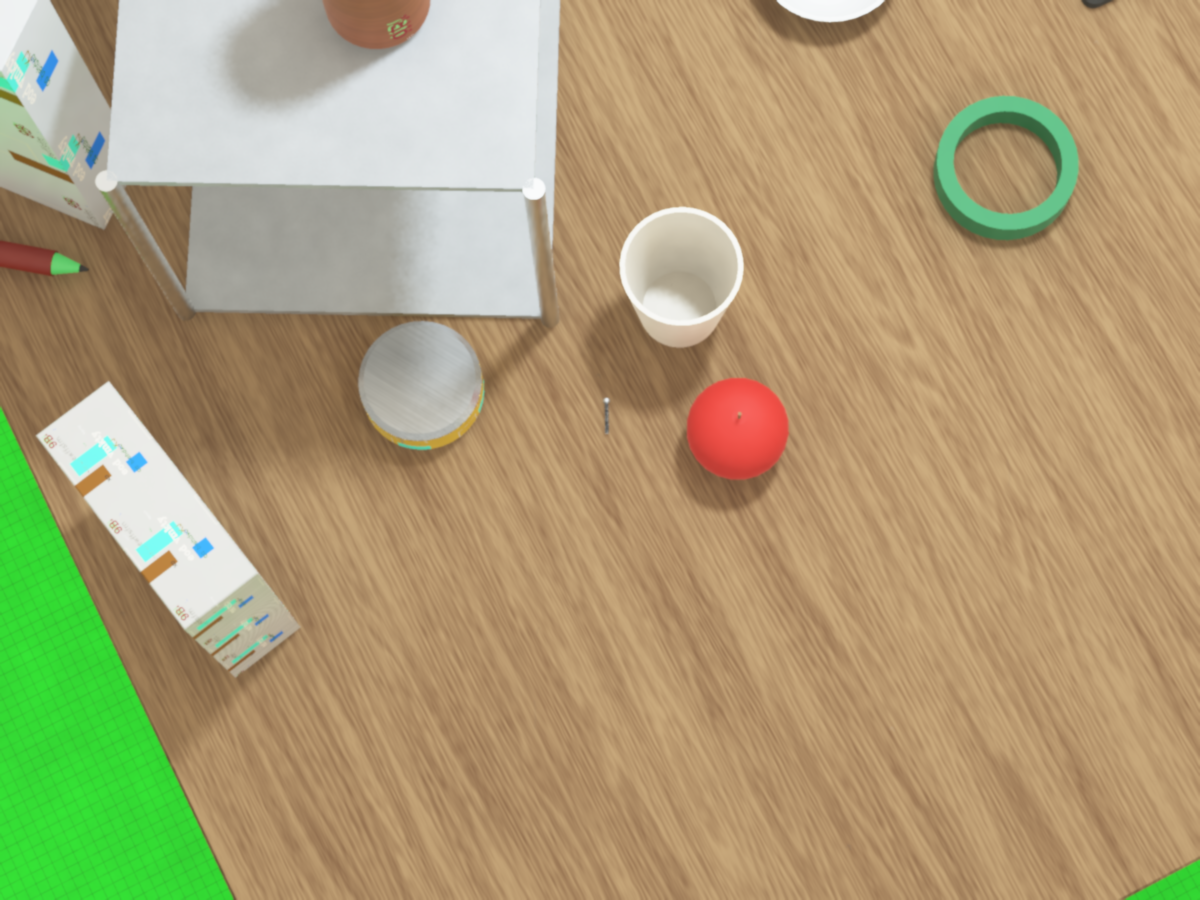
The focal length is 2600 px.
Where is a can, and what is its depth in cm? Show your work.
Pixel: (421, 385)
Opposite edges: (405, 323), (436, 447)
Size in the image = √((436 - 405)² + (447 - 323)²) = 128 px
Real size ≈ 8.9 cm
Distance from the camera = focal length · real size / size in the image = 2600 · 8.9 / 128 = 180.8 cm
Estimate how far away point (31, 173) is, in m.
1.774
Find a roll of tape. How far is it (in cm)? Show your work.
Pixel: (1023, 118)
Opposite edges: (972, 232), (1037, 103)
Size in the image = √((1037 - 972)² + (232 - 103)²) = 144 px
Real size ≈ 10.4 cm
Distance from the camera = focal length · real size / size in the image = 2600 · 10.4 / 144 = 187.8 cm
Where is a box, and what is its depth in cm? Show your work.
Pixel: (167, 530)
Opposite edges: (131, 559), (203, 504)
Size in the image = √((203 - 131)² + (559 - 504)²) = 91 px
Real size ≈ 5.5 cm
Distance from the camera = focal length · real size / size in the image = 2600 · 5.5 / 91 = 157.1 cm
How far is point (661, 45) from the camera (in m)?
1.872
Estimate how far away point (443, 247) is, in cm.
183.3
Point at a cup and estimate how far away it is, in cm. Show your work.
Pixel: (681, 274)
Opposite edges: (655, 213), (713, 329)
Size in the image = √((713 - 655)² + (329 - 213)²) = 130 px
Real size ≈ 8.7 cm
Distance from the camera = focal length · real size / size in the image = 2600 · 8.7 / 130 = 174.0 cm
